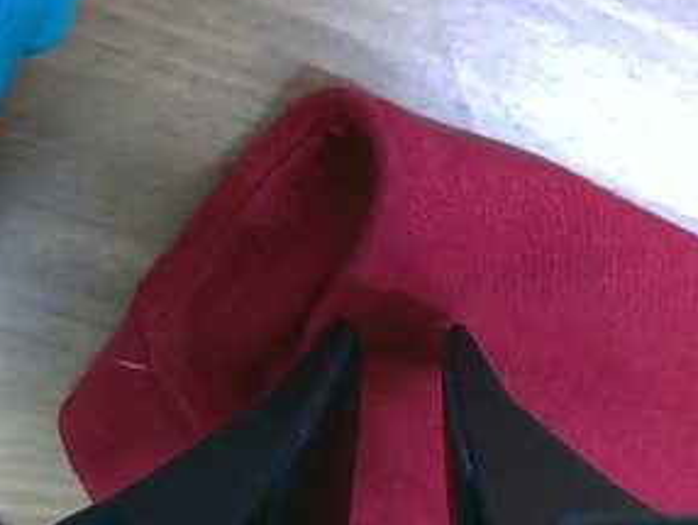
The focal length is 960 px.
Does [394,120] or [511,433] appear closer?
[511,433]

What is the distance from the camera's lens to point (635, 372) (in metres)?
0.170

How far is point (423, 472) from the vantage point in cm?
16.9

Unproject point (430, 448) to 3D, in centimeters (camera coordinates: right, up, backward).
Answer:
(1.5, -3.2, -16.8)

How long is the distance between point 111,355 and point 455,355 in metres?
0.055

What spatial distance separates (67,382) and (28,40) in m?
0.077

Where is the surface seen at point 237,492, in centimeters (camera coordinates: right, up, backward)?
(-1.0, -2.0, -8.5)

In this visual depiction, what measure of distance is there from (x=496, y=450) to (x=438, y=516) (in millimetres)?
85

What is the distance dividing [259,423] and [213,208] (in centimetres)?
4.9

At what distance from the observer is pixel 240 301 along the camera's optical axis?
150mm

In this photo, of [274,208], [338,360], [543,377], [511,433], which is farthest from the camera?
[543,377]

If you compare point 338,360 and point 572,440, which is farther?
point 572,440

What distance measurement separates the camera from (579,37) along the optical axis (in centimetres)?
14.8

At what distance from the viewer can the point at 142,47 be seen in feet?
0.450

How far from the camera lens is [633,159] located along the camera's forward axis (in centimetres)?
15.7

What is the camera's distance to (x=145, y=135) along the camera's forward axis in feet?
0.464

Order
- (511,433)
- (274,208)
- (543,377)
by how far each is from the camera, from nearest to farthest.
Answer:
(511,433), (274,208), (543,377)

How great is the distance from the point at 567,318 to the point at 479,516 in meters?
0.090

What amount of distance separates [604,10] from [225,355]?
0.081 metres

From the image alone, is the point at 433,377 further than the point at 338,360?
Yes

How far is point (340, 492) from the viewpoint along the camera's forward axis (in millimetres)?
120

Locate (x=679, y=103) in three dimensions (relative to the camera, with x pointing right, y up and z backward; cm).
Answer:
(5.6, 2.7, -15.5)

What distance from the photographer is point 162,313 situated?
0.148 meters
